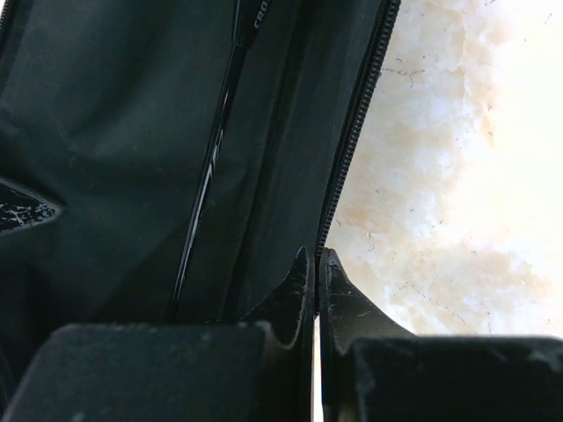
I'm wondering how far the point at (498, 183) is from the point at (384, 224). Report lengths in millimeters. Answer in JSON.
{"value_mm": 85}
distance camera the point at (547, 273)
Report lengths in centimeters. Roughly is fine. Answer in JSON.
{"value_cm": 23}
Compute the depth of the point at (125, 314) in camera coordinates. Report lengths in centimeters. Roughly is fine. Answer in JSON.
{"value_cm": 28}
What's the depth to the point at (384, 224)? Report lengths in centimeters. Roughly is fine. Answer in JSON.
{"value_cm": 28}
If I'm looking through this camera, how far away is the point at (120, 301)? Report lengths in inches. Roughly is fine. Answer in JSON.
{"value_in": 11}
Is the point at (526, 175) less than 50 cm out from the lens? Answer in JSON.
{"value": true}
